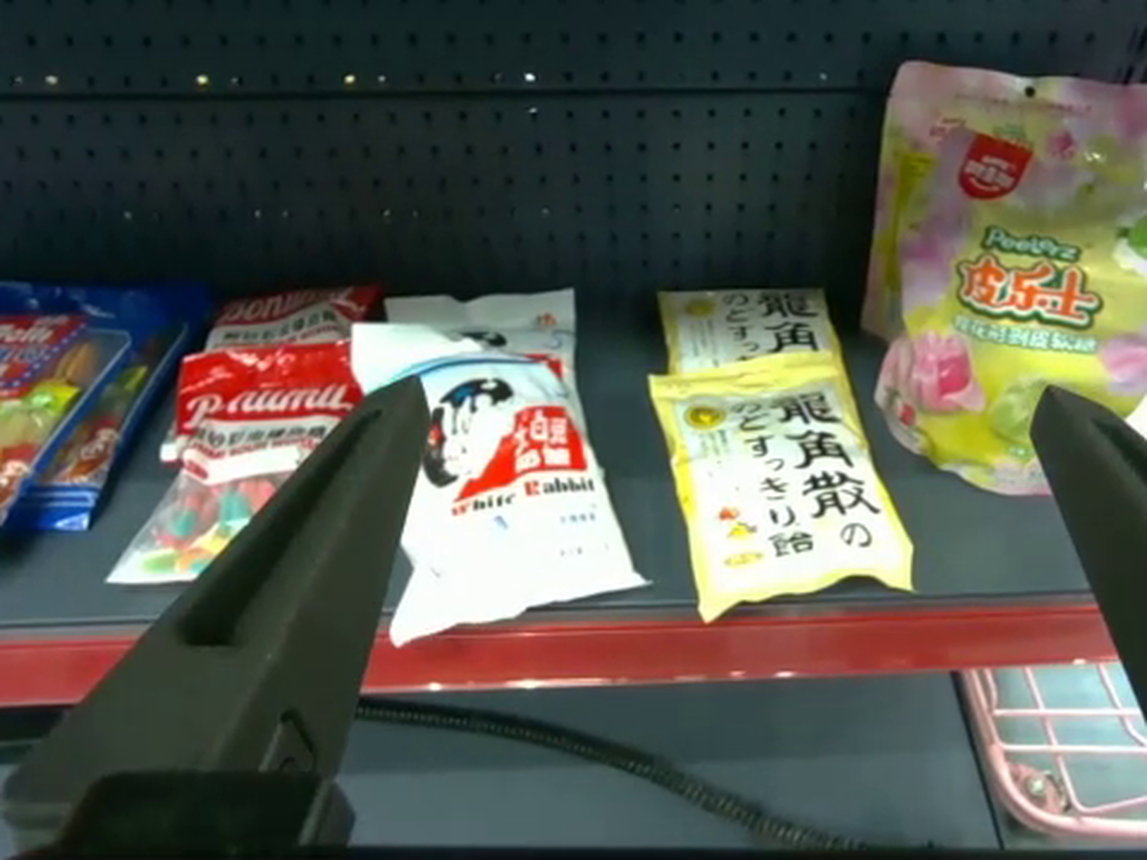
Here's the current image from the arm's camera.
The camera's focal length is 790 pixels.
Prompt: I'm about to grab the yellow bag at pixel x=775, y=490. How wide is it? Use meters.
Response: 0.113m

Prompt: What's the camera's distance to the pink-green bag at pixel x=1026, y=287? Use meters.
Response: 0.412m

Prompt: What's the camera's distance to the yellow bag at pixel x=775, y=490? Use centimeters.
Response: 44.7cm

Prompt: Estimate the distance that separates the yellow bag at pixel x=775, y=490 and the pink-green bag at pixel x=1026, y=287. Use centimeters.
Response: 17.2cm

